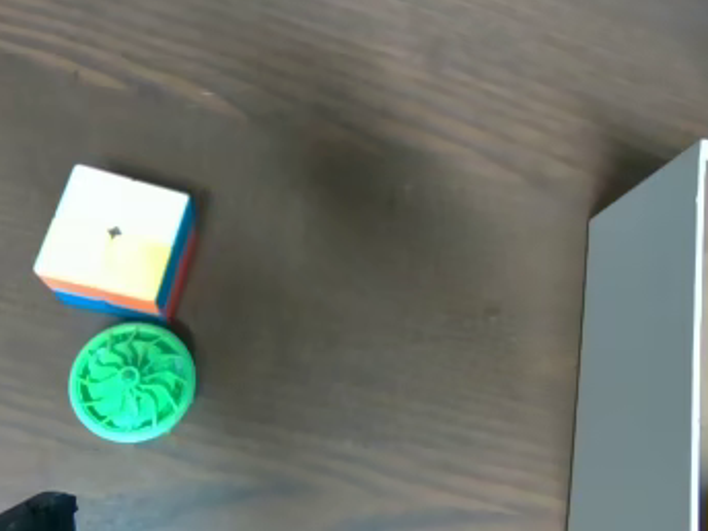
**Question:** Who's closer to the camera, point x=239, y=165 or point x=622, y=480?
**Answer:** point x=622, y=480

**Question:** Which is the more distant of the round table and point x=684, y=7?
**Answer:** I can't see the round table here.

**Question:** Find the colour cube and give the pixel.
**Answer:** x=118, y=241

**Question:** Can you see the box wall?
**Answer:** yep

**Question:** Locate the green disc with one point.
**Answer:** x=130, y=383

